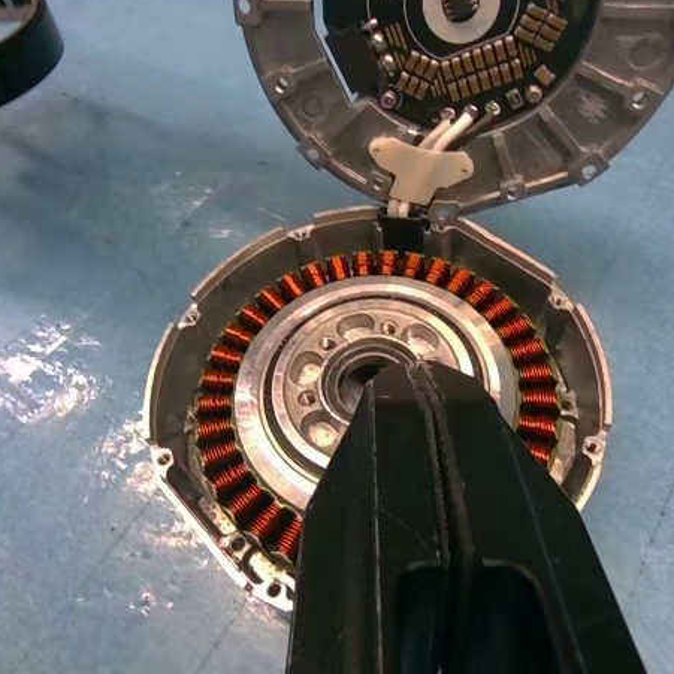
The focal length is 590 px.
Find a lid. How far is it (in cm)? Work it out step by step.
Location: (490, 79)
Edges: (263, 85), (671, 85)
Apparent size = 671 - 263 = 408 px
Physical size ≈ 8.6 cm
Depth = focal length × physical size / apparent size = 590 × 8.6 / 408 = 12.4 cm
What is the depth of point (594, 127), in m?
0.127
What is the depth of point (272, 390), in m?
0.129
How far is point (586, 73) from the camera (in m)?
0.121
